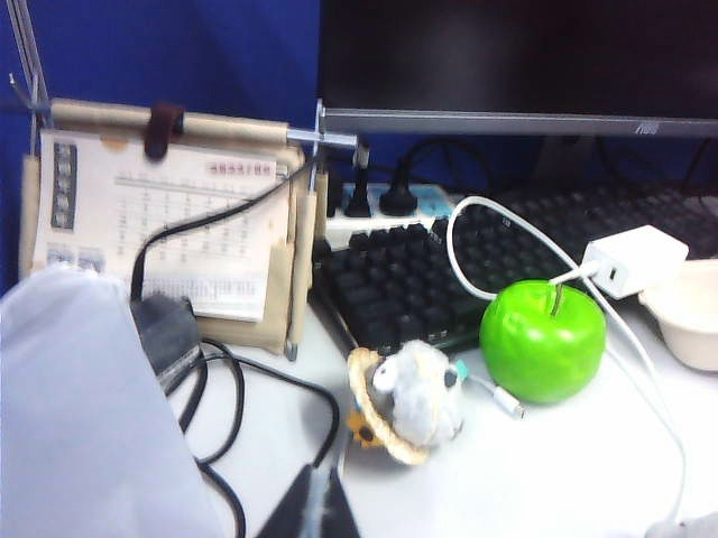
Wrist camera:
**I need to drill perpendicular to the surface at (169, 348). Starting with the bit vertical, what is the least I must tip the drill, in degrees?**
83

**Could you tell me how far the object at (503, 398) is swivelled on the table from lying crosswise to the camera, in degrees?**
54

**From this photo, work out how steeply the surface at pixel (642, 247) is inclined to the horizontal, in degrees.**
4

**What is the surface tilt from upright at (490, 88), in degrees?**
4

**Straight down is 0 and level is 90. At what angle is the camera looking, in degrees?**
56

